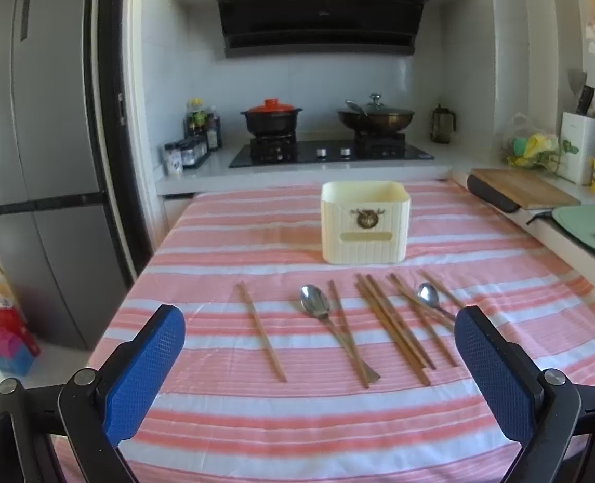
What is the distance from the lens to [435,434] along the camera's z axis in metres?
0.273

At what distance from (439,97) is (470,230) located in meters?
1.058

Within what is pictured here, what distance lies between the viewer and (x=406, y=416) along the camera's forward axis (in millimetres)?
302

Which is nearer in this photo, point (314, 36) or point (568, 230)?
point (568, 230)

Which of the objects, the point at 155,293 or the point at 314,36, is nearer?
the point at 155,293

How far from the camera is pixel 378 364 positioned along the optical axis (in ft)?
1.253

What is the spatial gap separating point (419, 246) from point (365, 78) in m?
1.096

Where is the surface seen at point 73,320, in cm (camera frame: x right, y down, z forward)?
(-106.5, 39.2, 122.4)

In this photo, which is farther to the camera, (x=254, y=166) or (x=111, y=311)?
(x=111, y=311)

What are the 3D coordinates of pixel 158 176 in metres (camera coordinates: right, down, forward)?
(-0.485, -0.218, 1.028)

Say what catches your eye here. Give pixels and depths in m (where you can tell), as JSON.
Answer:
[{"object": "stove", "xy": [332, 151], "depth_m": 1.226}, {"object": "pink striped tablecloth", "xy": [321, 418], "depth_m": 0.314}, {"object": "fridge", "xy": [41, 133]}, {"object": "cream utensil box", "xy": [366, 222], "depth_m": 0.560}]

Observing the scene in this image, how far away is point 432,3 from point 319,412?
5.706 feet

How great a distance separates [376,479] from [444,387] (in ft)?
0.474

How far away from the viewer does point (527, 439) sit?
54mm

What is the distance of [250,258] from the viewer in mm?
638

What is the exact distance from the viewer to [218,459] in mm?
268

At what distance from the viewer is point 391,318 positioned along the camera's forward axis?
1.489 ft

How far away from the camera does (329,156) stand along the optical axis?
115.1 centimetres
